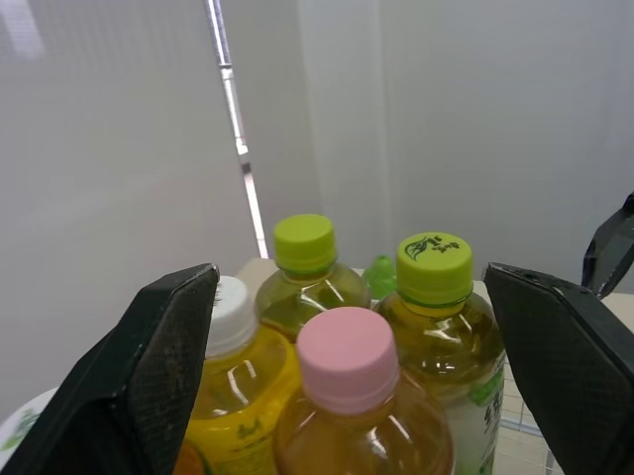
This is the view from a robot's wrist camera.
Query: Assess if the spot at [201, 353] is at a larger distance from the camera than the spot at [442, 270]. Yes or no?
Result: no
Query: How far into the scene is the spot at [384, 167], counting from the camera in inches? No need to be exact.
Result: 34 inches
Query: Is the camera closer to the spot at [583, 352] than to the spot at [140, 92]? Yes or no?
Result: yes
Query: At what distance from the camera does the spot at [520, 275] appear in inches? No need to be exact.
Result: 3 inches
Query: Any idea how far the spot at [201, 353] is from the spot at [364, 38] in inches? No need to be exact.
Result: 33 inches
Query: Give me the depth of the spot at [364, 38]. Use inches. No need to be exact.
Result: 31 inches
